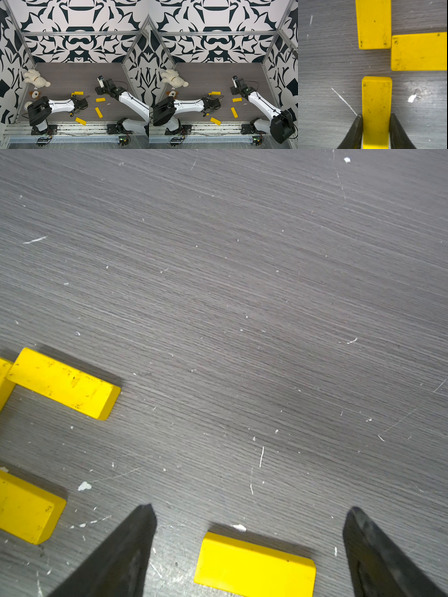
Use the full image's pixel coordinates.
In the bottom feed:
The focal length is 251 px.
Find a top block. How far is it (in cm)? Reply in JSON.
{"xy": [62, 383], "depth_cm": 22.0}
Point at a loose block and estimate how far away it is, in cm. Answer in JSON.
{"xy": [255, 565], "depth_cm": 18.8}
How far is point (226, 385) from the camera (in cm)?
23.4
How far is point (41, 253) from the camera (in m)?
0.266
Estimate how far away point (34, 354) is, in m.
0.225
